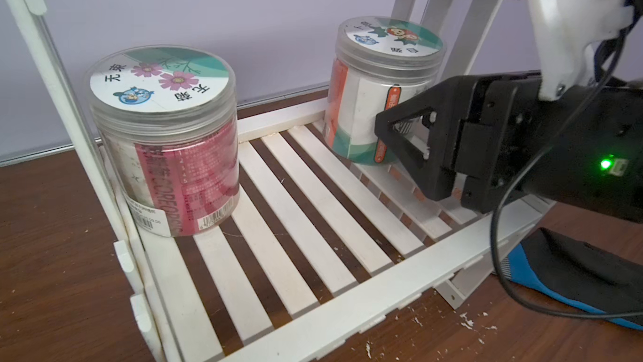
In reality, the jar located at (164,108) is 75 mm wide.
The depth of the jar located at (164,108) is 160 mm.
